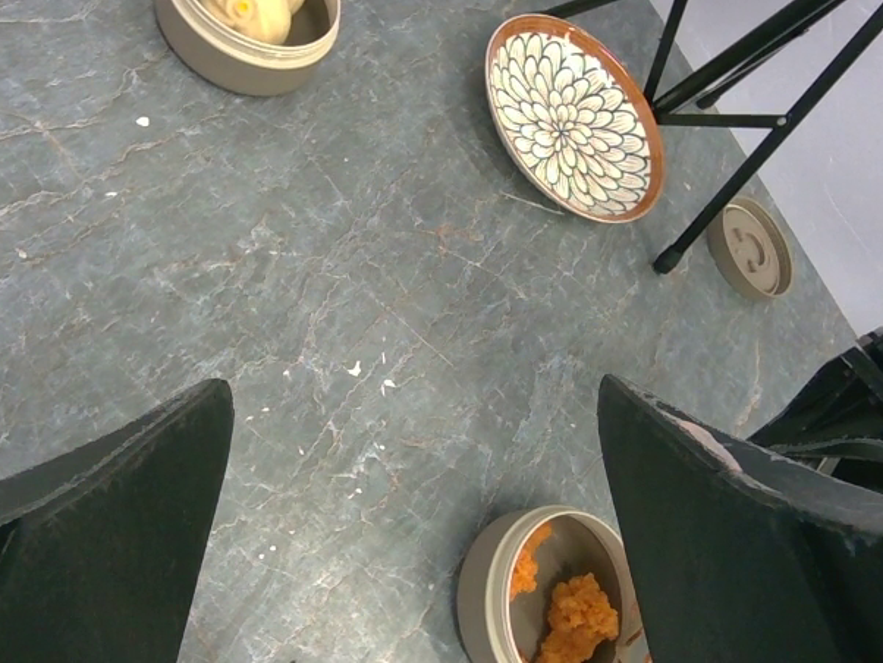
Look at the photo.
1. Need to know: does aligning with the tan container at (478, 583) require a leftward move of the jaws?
no
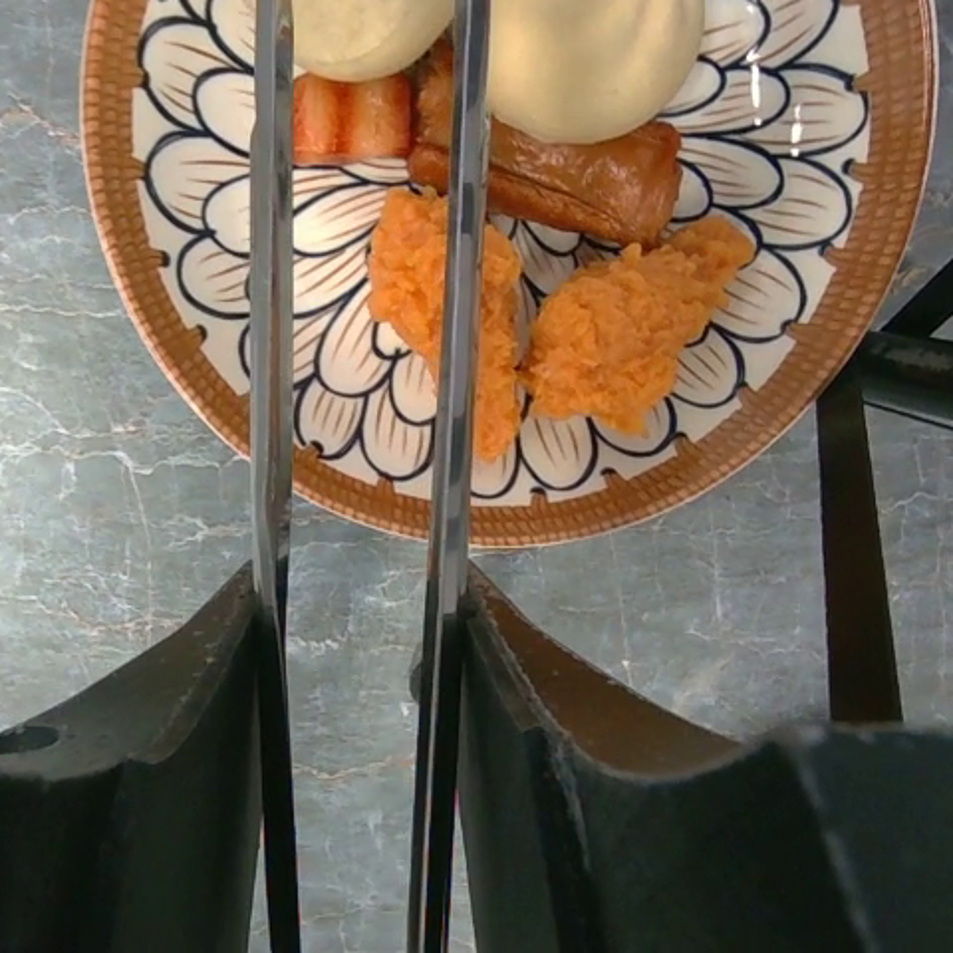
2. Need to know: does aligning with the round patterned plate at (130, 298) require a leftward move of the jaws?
yes
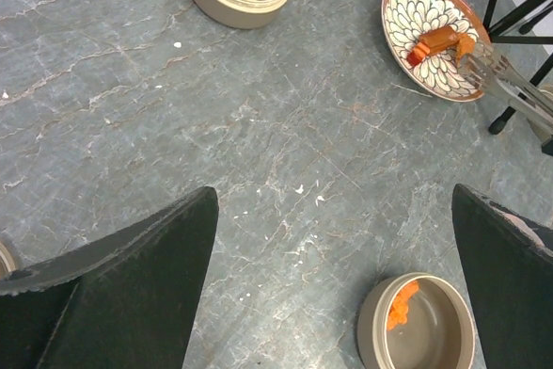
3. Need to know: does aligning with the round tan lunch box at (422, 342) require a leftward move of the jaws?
no
